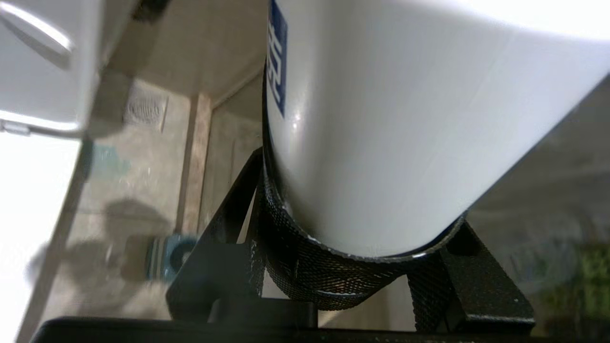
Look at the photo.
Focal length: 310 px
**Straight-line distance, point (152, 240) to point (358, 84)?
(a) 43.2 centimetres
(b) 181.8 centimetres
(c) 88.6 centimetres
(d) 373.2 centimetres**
(c)

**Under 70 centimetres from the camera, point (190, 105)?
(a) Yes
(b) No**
(b)

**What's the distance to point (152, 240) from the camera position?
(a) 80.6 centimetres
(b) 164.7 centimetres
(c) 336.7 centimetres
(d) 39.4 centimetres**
(a)

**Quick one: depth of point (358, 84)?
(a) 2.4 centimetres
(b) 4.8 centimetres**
(b)

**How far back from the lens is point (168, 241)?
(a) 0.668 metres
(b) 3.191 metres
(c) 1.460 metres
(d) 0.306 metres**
(a)

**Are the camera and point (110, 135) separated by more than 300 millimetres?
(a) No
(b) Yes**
(b)

